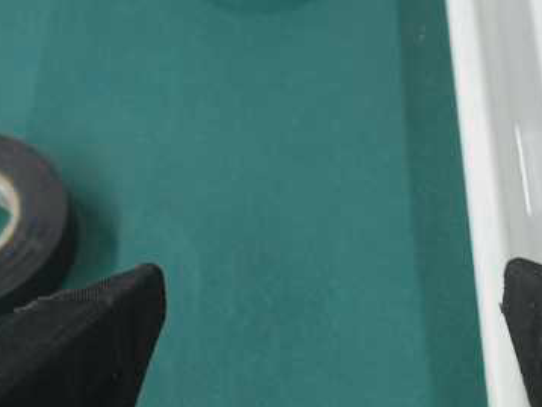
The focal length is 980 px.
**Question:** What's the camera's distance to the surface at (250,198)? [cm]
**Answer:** 34.0 cm, roughly.

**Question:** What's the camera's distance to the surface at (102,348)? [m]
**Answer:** Close to 0.129 m.

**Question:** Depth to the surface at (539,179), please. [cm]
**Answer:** Estimated at 33.8 cm.

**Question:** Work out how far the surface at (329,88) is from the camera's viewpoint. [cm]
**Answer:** 36.5 cm, roughly.

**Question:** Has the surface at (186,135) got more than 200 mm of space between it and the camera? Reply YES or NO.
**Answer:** YES

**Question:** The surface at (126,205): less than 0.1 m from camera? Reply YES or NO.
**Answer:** NO

